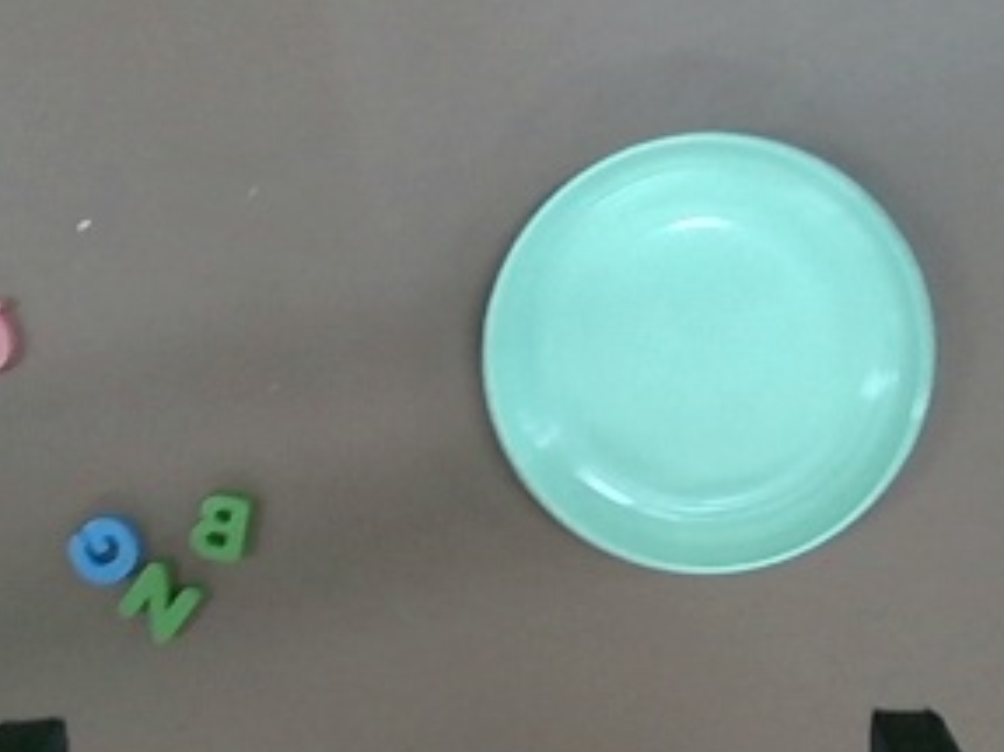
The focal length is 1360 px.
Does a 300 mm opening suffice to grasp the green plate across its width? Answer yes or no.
Yes.
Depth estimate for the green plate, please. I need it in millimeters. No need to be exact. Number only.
621
